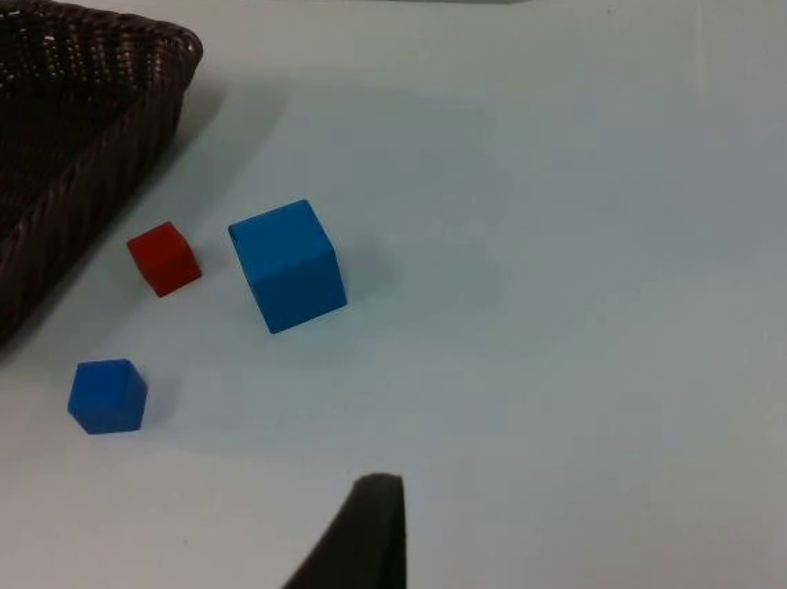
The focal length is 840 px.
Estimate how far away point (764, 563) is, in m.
0.39
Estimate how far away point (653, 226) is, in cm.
53.6
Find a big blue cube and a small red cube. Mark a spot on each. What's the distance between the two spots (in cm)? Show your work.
Big blue cube: pixel (287, 265), depth ≈ 46.5 cm
Small red cube: pixel (163, 257), depth ≈ 50.5 cm
Gap across the image ≈ 8.1 cm
Depth gap = 50.5 − 46.5 = 4.0 cm
Total distance = √(gap across the image² + depth gap²) = √(8.1² + 4.0²) = 9.0 cm
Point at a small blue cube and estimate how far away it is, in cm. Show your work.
Position in the image: (109, 395)
Edges: (107, 360), (107, 432)
Apparent size = 432 − 360 = 72 px
Physical size ≈ 3.8 cm
Distance from the camera = focal length × physical size ÷ apparent size = 840 × 3.8 ÷ 72 = 44.3 cm
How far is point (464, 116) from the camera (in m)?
0.62
